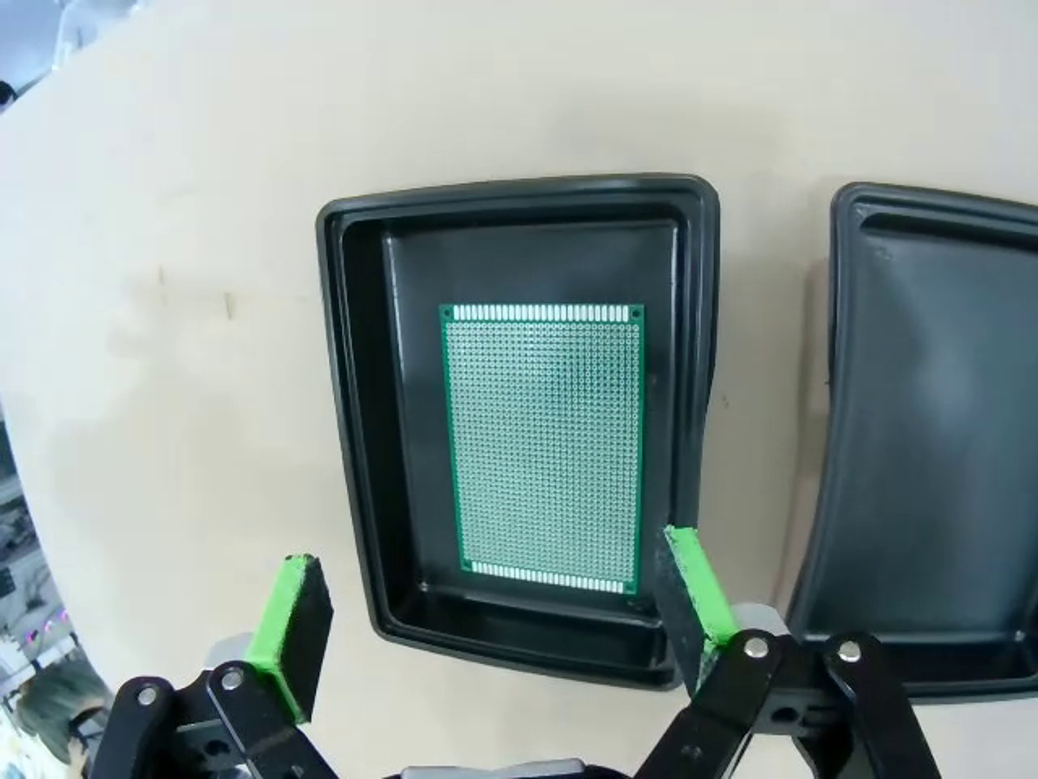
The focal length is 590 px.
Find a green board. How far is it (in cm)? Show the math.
Location: (545, 380)
Edges: (451, 449), (641, 449)
Span in the image = 641 - 451 = 190 px
True span ≈ 7.7 cm
Depth = focal length × true span / span in the image = 590 × 7.7 / 190 = 23.9 cm
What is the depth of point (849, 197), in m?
0.143
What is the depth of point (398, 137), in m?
0.211
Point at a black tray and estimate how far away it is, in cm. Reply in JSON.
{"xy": [618, 239], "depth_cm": 19.5}
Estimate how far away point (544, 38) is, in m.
0.184
